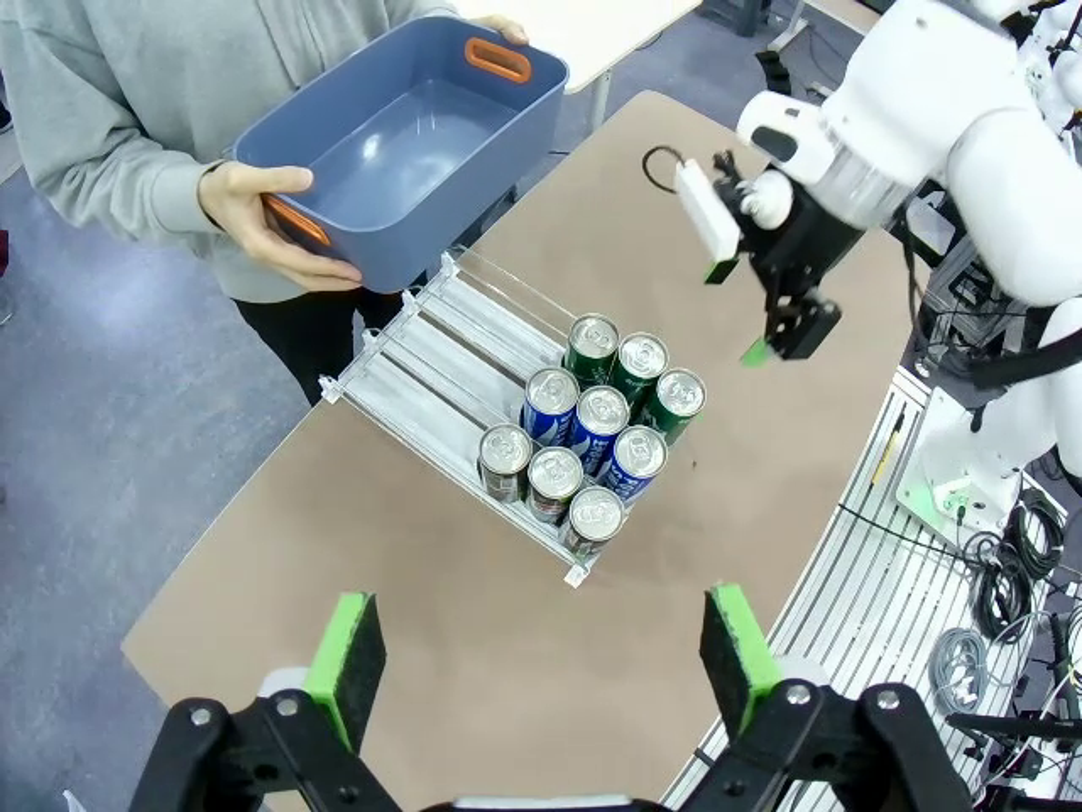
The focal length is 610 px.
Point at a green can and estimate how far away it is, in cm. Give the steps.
Location: (595, 337)
Opposite edges: (568, 346), (614, 358)
Size in pixels = √((614 - 568)² + (358 - 346)²) = 48 px
Physical size ≈ 4.7 cm
Depth = focal length · physical size / size in pixels = 610 · 4.7 / 48 = 59.7 cm
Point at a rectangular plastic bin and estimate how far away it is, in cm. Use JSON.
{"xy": [430, 122], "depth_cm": 58.8}
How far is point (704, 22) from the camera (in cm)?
257.7
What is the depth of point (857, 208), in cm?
35.3
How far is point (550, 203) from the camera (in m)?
0.848
